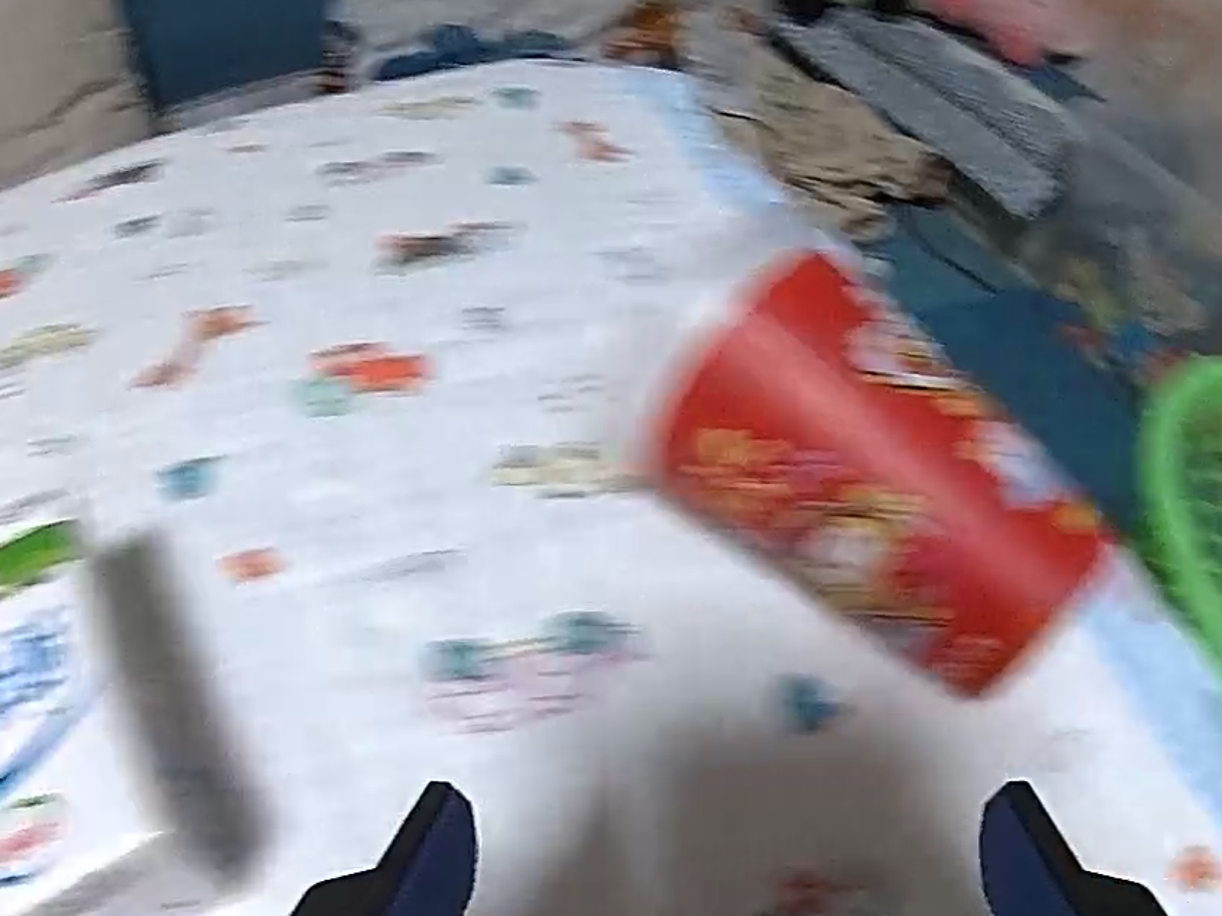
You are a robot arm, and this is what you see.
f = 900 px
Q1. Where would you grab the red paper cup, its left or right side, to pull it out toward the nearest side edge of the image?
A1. right

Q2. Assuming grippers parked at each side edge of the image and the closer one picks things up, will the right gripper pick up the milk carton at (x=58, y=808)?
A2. no

